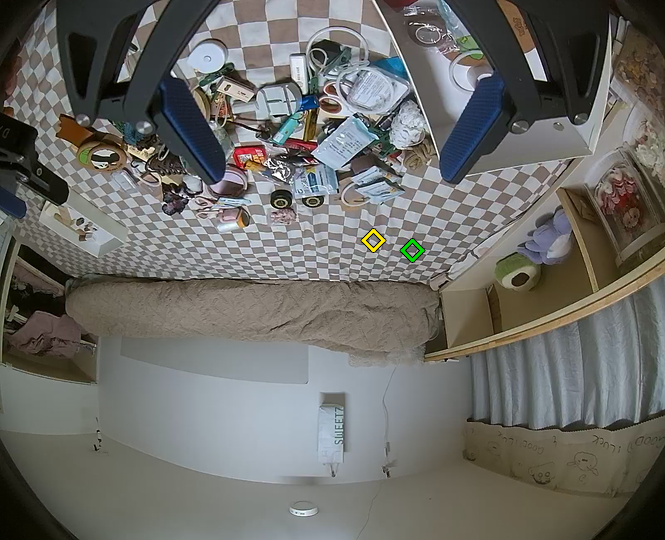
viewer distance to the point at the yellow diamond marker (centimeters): 70.7
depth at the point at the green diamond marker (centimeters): 75.4
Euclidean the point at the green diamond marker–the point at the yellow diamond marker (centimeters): 13.9
